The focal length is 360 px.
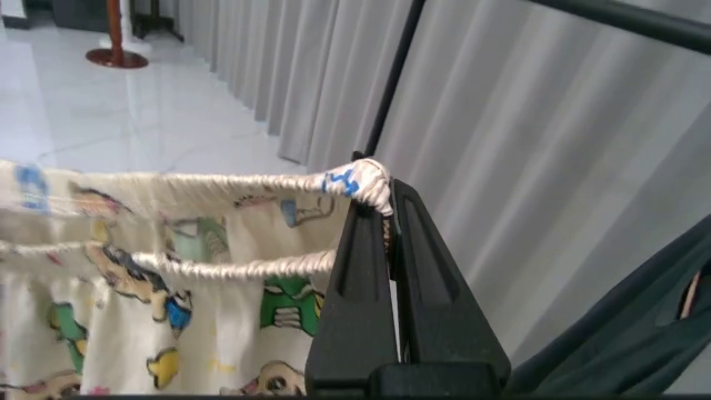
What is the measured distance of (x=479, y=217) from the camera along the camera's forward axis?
127.8cm

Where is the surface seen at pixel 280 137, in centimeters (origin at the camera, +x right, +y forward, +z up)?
(-42.4, 211.6, 37.2)

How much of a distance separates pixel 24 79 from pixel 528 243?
2782 millimetres

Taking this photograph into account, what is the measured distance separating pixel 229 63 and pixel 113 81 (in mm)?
761

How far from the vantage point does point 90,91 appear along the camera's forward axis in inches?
85.04

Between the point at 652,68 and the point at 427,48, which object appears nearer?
the point at 652,68

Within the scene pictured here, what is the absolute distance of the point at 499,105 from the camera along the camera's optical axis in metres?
1.142

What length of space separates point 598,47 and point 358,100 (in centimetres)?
96.9

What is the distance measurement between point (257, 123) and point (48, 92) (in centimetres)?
117.1

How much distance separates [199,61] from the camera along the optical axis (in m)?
3.014

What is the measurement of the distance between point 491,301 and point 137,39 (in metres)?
3.413

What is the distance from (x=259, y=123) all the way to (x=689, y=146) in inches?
85.37

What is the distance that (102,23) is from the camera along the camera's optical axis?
2886 millimetres

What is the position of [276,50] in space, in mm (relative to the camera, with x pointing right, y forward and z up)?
(-451, 2111, 885)

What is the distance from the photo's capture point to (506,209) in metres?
1.188

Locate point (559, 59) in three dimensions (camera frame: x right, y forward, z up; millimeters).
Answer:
(572, 979, 389)

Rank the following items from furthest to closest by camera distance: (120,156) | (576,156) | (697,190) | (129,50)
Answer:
1. (129,50)
2. (120,156)
3. (576,156)
4. (697,190)

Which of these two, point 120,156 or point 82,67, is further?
point 82,67

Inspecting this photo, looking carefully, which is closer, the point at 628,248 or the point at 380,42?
the point at 628,248

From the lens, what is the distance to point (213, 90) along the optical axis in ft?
8.668

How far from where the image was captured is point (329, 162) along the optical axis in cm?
187.5

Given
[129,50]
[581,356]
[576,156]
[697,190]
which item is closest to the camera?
[581,356]

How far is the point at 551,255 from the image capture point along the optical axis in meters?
1.098
